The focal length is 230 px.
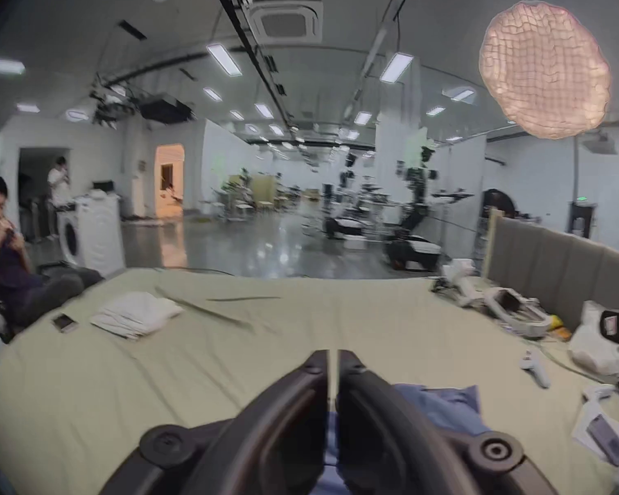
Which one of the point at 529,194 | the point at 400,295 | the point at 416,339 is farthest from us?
the point at 529,194

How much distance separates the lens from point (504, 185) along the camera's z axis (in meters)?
6.029

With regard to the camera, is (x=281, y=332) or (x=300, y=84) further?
(x=300, y=84)

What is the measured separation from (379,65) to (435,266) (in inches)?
220.67

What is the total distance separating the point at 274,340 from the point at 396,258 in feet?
7.447

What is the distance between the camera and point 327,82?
19.227 ft

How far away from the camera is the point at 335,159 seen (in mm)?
7093

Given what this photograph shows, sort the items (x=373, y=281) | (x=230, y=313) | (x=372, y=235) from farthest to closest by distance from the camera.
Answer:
(x=372, y=235)
(x=373, y=281)
(x=230, y=313)

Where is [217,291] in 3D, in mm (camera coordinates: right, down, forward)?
(-356, 163, 839)

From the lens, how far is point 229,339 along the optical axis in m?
0.550

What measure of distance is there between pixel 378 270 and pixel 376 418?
104.10 inches

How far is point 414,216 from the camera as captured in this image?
2.547m

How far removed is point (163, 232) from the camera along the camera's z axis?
4368mm

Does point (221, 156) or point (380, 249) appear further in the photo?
point (221, 156)

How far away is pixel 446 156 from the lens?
3.021 m

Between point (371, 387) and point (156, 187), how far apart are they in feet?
25.623

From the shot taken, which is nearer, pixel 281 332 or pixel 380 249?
pixel 281 332

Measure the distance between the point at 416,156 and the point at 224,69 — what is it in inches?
162.16

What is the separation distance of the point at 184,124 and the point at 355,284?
7385mm

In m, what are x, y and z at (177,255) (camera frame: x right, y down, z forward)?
(-1.892, 0.105, 3.001)

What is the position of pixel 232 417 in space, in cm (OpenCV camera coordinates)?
(-14.5, 29.5, 32.3)

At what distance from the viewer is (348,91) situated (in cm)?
608.9

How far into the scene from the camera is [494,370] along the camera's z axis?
39.1 cm
